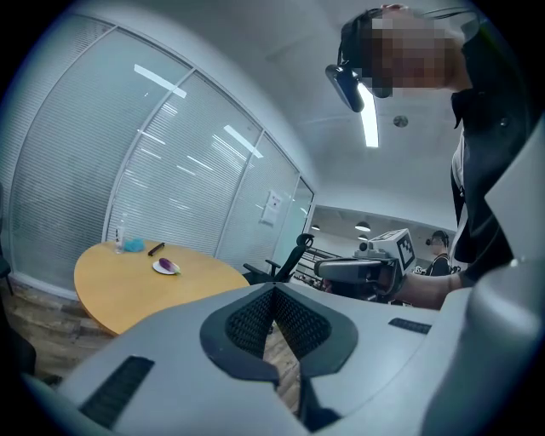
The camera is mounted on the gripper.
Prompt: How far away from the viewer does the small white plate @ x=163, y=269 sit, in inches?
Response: 22.4 inches.

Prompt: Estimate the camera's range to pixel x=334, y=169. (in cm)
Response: 312.7 centimetres.

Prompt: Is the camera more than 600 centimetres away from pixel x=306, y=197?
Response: No.

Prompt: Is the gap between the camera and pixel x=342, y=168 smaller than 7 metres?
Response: Yes.

